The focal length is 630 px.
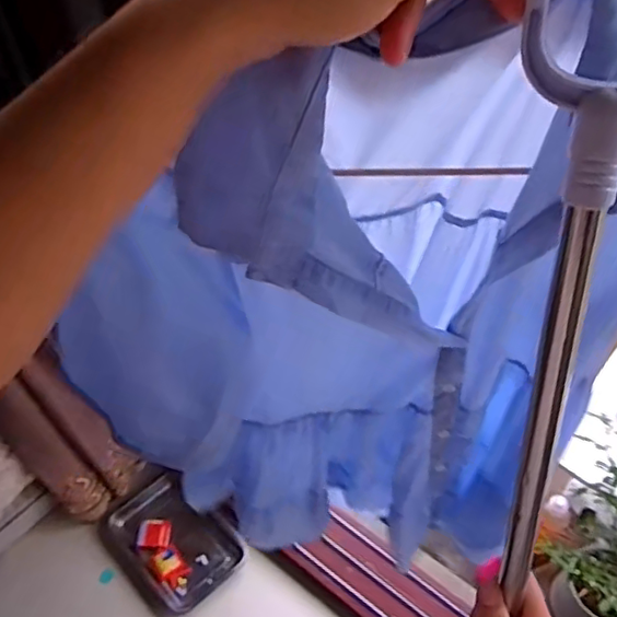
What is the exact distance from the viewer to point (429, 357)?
1.551ft

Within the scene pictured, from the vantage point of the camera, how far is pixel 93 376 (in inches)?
17.13

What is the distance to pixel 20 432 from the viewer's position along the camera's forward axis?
1.18 metres

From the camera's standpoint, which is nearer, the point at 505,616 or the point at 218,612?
the point at 505,616

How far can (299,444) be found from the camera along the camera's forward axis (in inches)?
24.91

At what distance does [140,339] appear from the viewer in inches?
15.60

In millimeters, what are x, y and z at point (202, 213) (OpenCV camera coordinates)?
(-53, -47, 326)

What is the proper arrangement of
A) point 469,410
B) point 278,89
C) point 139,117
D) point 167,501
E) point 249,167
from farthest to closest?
point 167,501 → point 469,410 → point 249,167 → point 278,89 → point 139,117

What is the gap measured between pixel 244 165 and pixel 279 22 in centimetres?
8.9

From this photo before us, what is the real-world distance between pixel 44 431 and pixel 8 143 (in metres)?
1.09

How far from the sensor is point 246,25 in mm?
218

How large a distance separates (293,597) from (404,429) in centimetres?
90.7

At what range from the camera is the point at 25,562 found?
1356 mm

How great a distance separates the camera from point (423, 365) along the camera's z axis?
0.49 meters

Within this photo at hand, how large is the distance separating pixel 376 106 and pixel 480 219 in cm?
11.4

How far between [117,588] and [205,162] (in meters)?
1.30

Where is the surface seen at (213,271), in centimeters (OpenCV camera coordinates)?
(-5.6, -2.2, 38.6)

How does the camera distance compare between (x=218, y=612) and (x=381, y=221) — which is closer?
(x=381, y=221)

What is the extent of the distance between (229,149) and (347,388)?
29.9 centimetres

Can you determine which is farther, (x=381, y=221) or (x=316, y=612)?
(x=316, y=612)

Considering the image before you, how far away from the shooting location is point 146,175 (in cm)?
25.4

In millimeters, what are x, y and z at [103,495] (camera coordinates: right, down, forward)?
(-442, 404, 1381)

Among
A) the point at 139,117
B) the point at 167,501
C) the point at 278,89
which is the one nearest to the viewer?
the point at 139,117
